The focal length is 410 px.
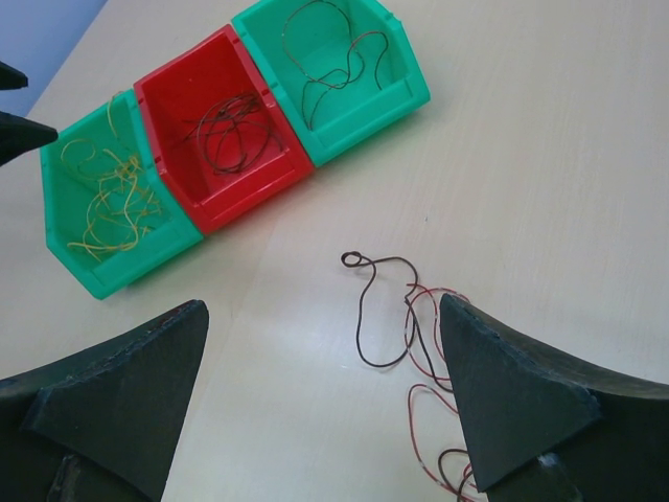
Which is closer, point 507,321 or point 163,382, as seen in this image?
point 163,382

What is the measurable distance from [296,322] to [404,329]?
90 millimetres

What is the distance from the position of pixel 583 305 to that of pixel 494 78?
0.733 ft

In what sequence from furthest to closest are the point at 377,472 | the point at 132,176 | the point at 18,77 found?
the point at 132,176
the point at 18,77
the point at 377,472

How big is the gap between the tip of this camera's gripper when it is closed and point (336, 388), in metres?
0.18

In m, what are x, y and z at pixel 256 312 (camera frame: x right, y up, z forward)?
(-0.070, -0.051, 0.361)

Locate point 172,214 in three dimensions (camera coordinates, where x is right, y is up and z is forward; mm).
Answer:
(-145, 35, 365)

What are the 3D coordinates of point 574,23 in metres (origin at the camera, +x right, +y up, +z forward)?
(0.221, 0.214, 0.379)

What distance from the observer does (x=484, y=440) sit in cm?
10.5

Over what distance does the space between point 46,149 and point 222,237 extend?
208 millimetres

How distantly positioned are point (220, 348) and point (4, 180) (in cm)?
45.8

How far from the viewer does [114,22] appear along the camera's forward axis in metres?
0.66

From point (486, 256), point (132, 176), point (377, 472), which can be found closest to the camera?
point (377, 472)

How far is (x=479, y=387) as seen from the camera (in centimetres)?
10.8

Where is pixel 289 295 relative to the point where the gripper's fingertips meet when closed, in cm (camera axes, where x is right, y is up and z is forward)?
(-3.6, -1.6, 20.8)

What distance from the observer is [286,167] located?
368 millimetres

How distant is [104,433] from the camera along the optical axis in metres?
0.08

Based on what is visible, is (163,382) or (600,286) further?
(600,286)

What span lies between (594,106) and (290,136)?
25.6 centimetres

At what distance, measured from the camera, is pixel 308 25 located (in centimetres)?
43.4

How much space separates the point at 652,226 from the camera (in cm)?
28.9

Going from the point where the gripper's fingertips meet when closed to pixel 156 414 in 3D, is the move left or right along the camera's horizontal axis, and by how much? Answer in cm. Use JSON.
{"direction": "left", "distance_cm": 4.2}

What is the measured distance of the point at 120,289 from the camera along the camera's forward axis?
0.42 metres

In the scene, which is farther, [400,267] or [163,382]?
[400,267]

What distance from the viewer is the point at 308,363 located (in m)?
0.33

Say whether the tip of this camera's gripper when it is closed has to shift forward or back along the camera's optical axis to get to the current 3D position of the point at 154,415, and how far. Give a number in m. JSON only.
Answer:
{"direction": "back", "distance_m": 0.044}

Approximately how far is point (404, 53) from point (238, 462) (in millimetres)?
355
